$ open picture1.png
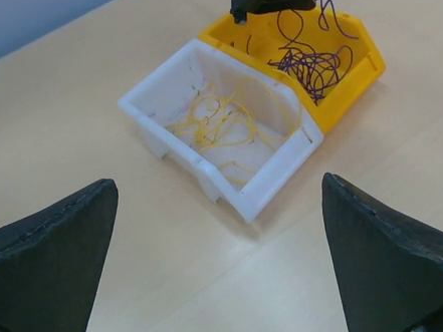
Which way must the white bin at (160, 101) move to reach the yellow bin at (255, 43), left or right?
right

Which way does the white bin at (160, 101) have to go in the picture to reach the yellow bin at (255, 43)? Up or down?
up

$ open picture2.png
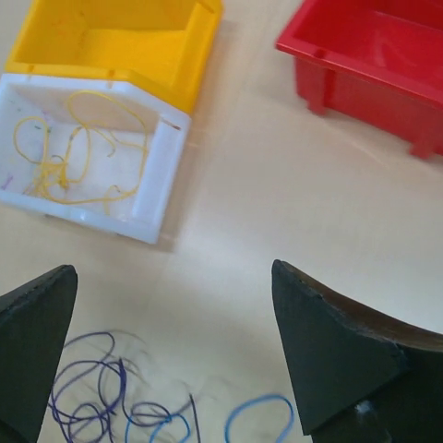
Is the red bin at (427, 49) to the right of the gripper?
yes

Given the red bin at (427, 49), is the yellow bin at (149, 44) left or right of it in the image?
left

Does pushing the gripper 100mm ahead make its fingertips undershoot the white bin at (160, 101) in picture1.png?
yes

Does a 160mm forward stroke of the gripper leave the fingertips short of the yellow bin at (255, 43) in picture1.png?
yes

